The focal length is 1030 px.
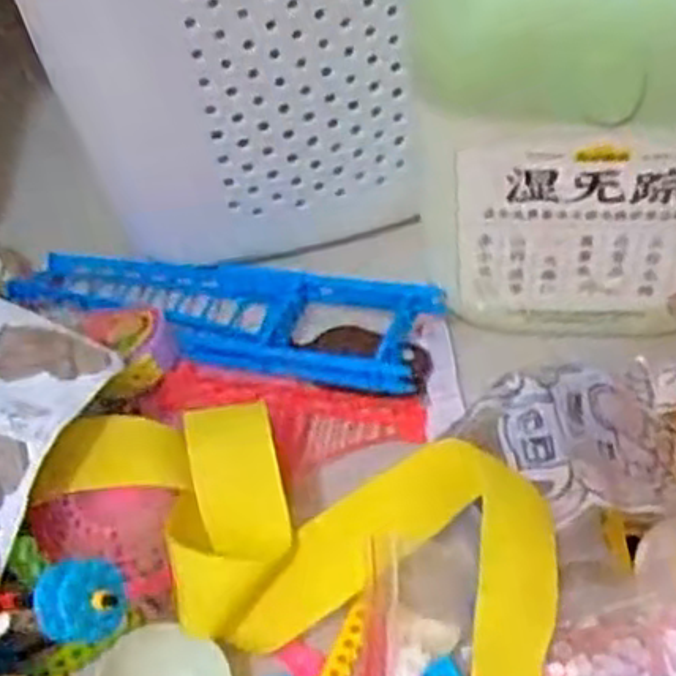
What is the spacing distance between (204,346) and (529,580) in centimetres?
22.5

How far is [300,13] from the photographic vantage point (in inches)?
19.63

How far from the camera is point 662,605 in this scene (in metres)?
0.428

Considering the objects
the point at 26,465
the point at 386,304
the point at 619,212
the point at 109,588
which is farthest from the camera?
the point at 386,304

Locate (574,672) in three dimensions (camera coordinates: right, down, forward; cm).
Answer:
(9.8, 13.9, 40.8)

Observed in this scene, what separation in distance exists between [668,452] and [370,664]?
7.09 inches

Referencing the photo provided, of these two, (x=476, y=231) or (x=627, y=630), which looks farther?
(x=476, y=231)

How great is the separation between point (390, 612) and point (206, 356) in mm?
180

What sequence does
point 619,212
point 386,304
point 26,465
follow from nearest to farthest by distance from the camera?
1. point 26,465
2. point 619,212
3. point 386,304

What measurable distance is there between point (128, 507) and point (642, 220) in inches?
10.66

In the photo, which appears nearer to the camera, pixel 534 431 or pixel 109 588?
pixel 109 588

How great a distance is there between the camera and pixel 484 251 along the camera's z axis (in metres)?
0.512

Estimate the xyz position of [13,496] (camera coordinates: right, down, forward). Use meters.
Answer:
(-0.134, 0.067, 0.434)

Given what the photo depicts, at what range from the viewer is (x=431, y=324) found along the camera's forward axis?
55.8 cm

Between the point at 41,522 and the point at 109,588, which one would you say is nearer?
the point at 109,588

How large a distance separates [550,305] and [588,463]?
0.108 metres

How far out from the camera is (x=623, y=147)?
17.76 inches

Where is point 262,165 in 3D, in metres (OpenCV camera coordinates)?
(-0.038, -0.089, 0.559)

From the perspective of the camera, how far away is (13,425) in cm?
44.6

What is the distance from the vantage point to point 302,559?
17.29 inches

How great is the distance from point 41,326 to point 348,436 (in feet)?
0.519

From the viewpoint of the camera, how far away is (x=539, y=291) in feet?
1.732

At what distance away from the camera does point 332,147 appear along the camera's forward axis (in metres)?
0.562
